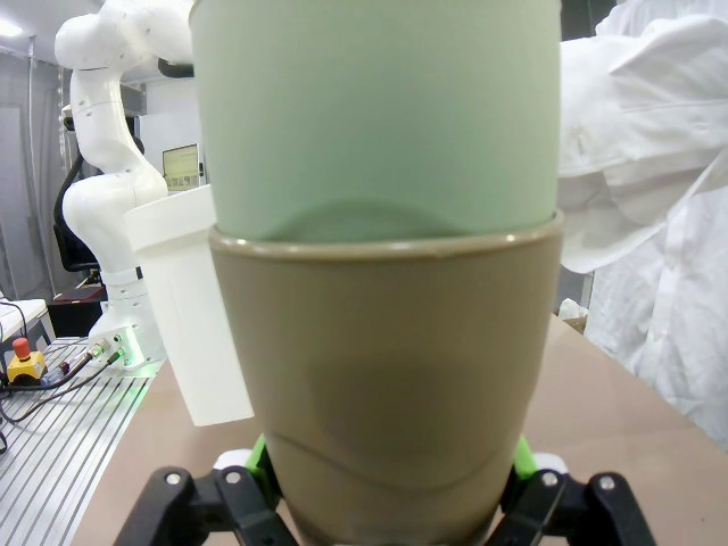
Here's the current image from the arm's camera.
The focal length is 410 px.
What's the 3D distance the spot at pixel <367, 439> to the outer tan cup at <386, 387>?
0.5 in.
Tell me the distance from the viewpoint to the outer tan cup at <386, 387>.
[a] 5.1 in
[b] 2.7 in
[b] 2.7 in
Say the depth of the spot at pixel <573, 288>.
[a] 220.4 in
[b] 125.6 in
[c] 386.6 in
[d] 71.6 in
[b] 125.6 in
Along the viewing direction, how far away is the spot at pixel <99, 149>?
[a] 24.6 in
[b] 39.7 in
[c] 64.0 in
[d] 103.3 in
[a] 24.6 in
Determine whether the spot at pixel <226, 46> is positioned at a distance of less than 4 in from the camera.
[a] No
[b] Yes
[b] Yes
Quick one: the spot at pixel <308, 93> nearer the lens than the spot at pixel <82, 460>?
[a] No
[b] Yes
[b] Yes
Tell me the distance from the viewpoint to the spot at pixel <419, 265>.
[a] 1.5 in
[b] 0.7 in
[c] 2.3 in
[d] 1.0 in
[c] 2.3 in
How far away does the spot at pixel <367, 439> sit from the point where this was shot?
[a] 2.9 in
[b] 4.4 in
[a] 2.9 in
